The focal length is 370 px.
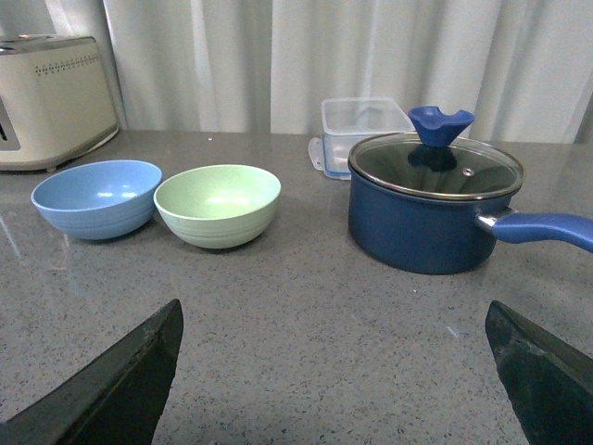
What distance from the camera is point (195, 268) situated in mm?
370

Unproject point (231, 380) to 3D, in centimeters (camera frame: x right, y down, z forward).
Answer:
(-4.6, 10.7, 25.7)

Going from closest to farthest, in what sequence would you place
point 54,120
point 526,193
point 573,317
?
point 573,317 → point 526,193 → point 54,120

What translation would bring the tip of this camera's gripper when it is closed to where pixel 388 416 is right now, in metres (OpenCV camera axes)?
(0.051, 0.098, 0.133)

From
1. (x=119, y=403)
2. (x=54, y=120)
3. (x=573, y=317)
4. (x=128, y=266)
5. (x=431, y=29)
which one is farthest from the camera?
(x=431, y=29)

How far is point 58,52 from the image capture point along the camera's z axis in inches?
22.28

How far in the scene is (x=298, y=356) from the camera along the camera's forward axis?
27.4 centimetres

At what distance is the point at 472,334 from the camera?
0.963 ft

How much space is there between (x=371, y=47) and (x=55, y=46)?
51.8 centimetres

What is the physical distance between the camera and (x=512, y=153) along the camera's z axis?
2.173 feet

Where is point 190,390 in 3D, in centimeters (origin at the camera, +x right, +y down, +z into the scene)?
(-7.3, 11.2, 25.0)

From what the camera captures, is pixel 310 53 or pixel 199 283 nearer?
pixel 199 283

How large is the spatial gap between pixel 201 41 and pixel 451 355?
2.176 ft

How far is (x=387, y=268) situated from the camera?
1.210 ft

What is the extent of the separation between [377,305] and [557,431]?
0.25 meters

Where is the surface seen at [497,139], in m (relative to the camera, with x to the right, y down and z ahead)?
(0.406, -0.178, 0.743)

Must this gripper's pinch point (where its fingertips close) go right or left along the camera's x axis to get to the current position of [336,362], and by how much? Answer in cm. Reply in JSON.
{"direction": "right", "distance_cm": 2.1}

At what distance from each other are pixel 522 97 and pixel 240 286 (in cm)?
65.9

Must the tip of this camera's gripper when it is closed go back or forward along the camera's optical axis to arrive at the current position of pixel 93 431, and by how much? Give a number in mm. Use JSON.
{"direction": "back", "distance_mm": 37}

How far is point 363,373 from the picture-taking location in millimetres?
261

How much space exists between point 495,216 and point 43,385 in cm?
37.1

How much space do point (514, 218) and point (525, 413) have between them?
0.25 m

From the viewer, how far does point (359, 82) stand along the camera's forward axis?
705mm

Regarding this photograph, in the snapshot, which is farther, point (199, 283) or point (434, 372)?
point (199, 283)

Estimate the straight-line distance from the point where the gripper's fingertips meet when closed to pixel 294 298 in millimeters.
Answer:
233

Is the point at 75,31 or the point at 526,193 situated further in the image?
the point at 75,31

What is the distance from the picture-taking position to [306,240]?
413 millimetres
